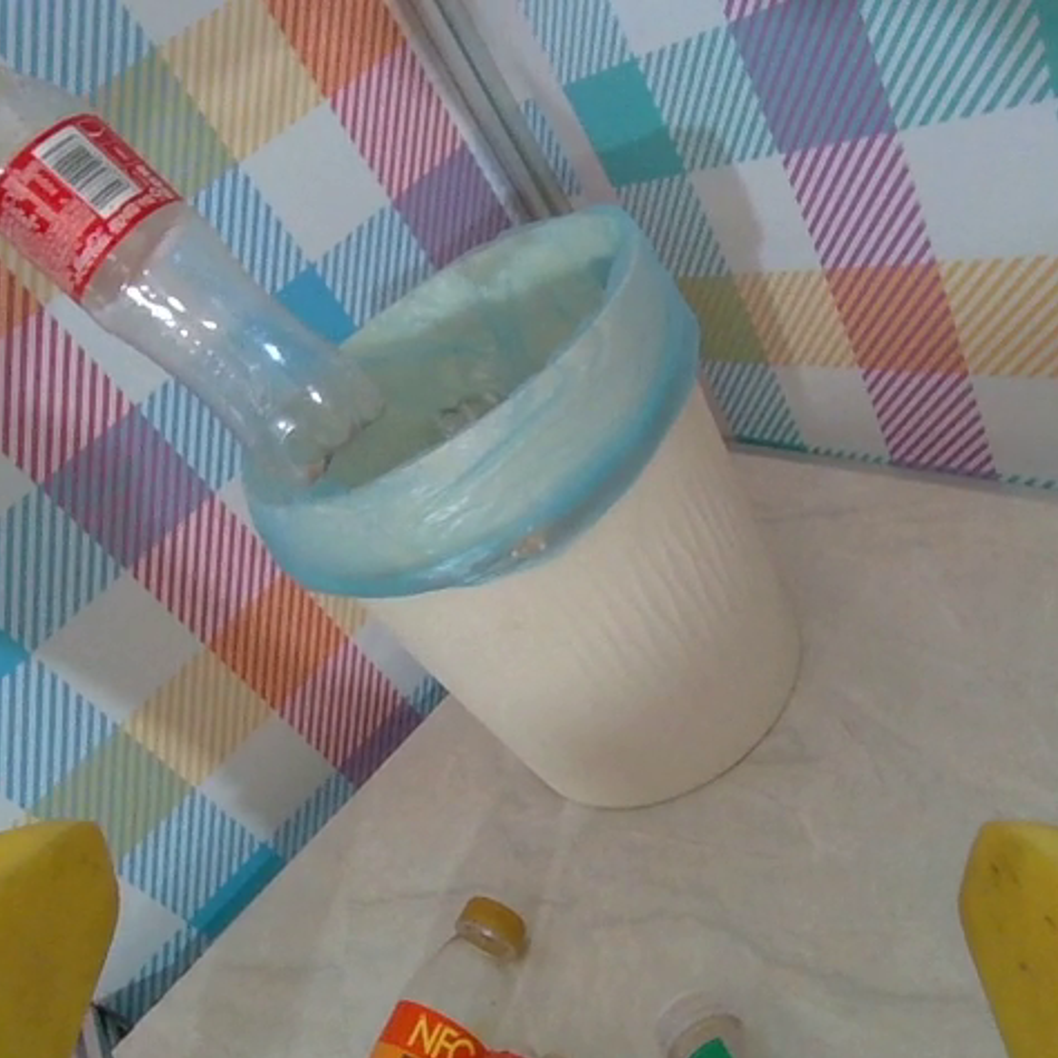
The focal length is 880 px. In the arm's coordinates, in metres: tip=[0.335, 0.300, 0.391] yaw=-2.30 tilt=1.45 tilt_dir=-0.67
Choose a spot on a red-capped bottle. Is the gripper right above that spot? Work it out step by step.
Red-capped bottle: at (157, 268)
Spot straight below the gripper: below the picture
Error right in the picture ~ -0.138 m
Error up in the picture ~ 0.284 m
Picture right, in the arm's axes = (cos(yaw), sin(yaw)) = (cos(-2.30), sin(-2.30)) = (-0.666, -0.746)
Picture up, in the arm's axes = (-sin(yaw), cos(yaw)) = (0.746, -0.666)
Move = error right * picture right + error up * picture up = -0.138 * (-0.666, -0.746) + 0.284 * (0.746, -0.666) = (0.304, -0.086) m
New position = tip + move = (0.335, 0.300) + (0.304, -0.086) = (0.639, 0.214) m
Distance to move = sqrt(0.304**2 + (-0.086)**2) = 0.316 m
Lined up (within 0.02 m)? 0.316 >= 0.02, so no
